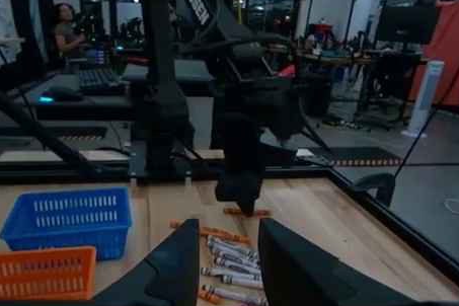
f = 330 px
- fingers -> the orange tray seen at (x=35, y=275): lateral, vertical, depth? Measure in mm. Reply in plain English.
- Approximately 188 mm to the left, 175 mm down and 204 mm forward.
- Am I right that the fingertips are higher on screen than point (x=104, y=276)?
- Yes.
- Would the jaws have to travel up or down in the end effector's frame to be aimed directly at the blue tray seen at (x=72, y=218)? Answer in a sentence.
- In the end effector's frame, the vertical direction toward the blue tray seen at (x=72, y=218) is down.
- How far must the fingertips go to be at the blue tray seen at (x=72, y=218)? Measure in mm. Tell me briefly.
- 437 mm away.
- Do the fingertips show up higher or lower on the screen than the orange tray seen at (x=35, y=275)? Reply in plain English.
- The fingertips are higher in the image.
